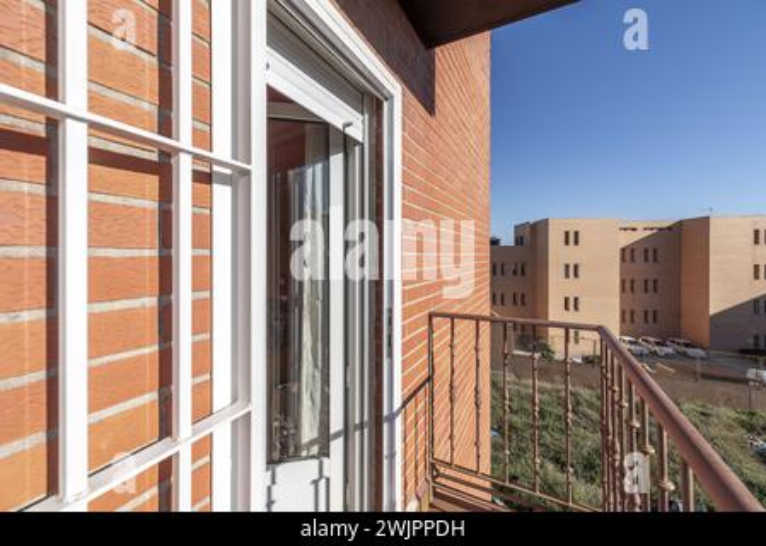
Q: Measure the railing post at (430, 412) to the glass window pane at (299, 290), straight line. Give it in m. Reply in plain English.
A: It's about 1.23 metres.
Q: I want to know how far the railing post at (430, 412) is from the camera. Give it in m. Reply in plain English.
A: 2.49 metres.
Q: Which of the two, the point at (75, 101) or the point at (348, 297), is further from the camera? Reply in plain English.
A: the point at (348, 297)
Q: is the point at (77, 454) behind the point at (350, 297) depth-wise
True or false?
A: False
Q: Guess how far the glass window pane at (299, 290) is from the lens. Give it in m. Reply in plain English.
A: The camera is 1.67 metres from the glass window pane at (299, 290).
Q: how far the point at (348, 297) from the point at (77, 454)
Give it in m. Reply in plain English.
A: I'd say 1.15 metres.
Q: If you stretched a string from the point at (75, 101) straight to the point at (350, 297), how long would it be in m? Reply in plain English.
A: Roughly 1.21 metres.
